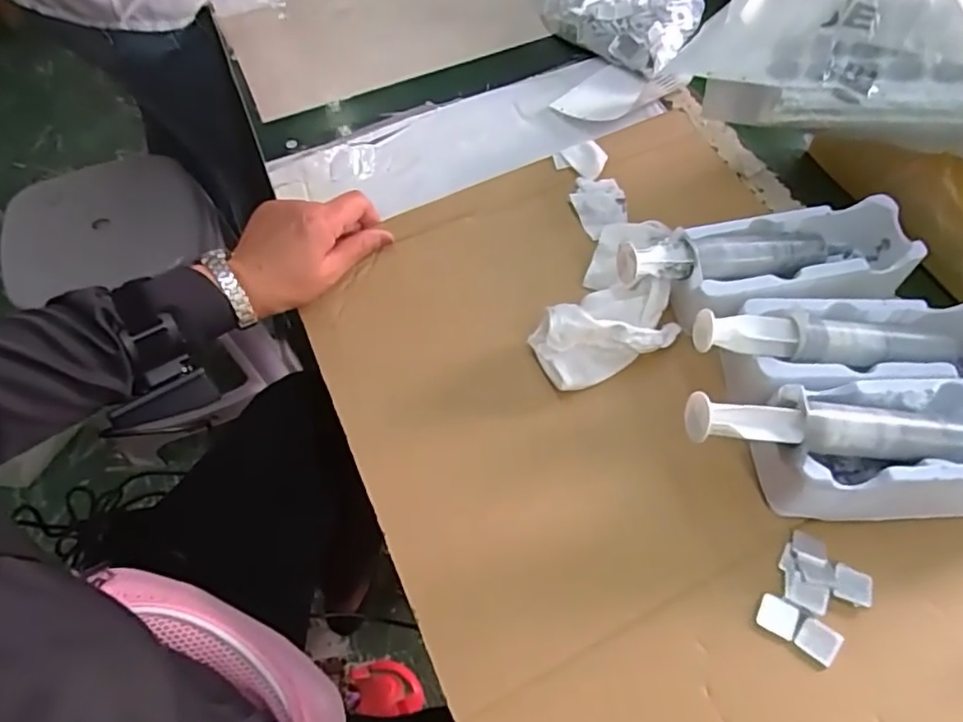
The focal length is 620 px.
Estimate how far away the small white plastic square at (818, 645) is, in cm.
35.3
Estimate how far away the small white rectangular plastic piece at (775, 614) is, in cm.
36.5
